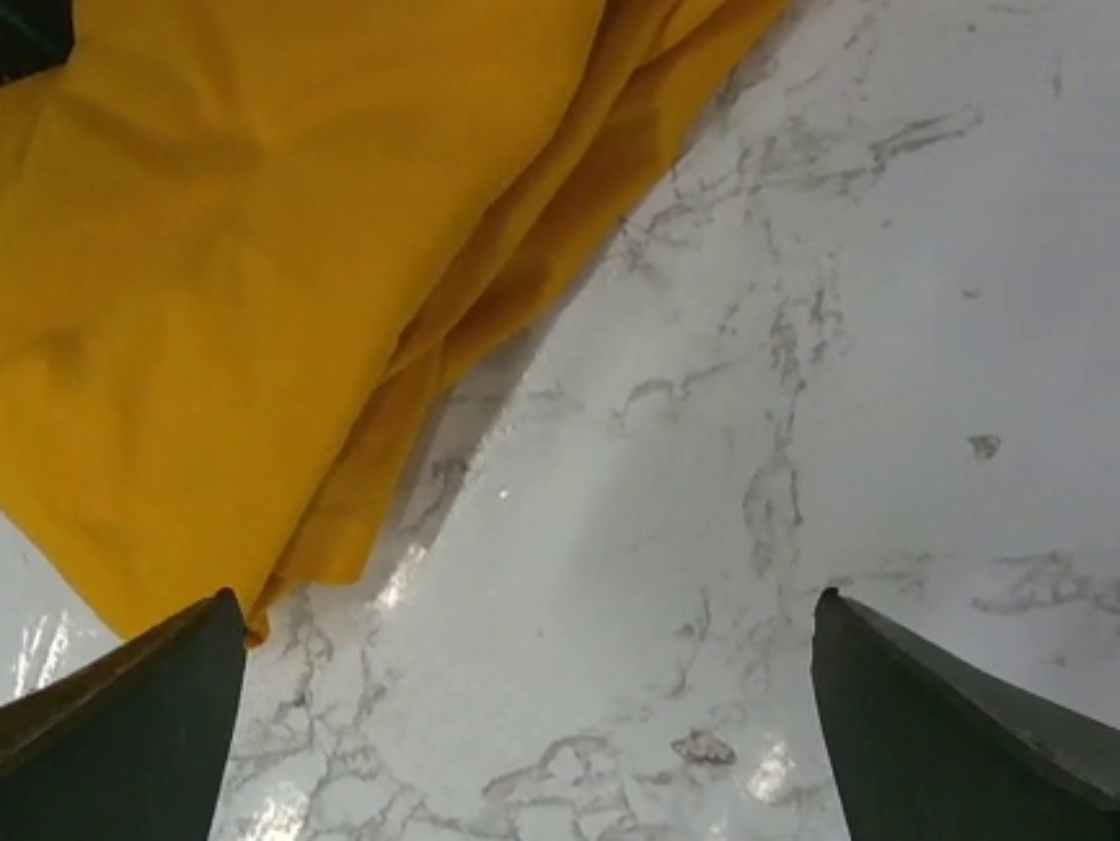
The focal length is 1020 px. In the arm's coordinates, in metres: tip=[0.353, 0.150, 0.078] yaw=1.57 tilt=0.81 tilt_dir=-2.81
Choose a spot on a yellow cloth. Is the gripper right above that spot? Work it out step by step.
Yellow cloth: pixel (172, 285)
Spot straight below the gripper: (627, 550)
Error right in the image ≈ -0.086 m
Error up in the image ≈ 0.055 m
Image right, in the arm's axes = (cos(yaw), sin(yaw)) = (cos(1.57), sin(1.57)) = (0.001, 1.000)
Image up, in the arm's axes = (-sin(yaw), cos(yaw)) = (-1.000, 0.001)
Move = error right × image right + error up × image up = -0.086 × (0.001, 1.000) + 0.055 × (-1.000, 0.001) = (-0.055, -0.086) m
Goal = tip + move = (0.353, 0.150) + (-0.055, -0.086) = (0.298, 0.064) m
Length of the move = √((-0.055)² + (-0.086)²) = 0.102 m
Lined up (within 0.02 m)? 0.102 ≥ 0.02, so no
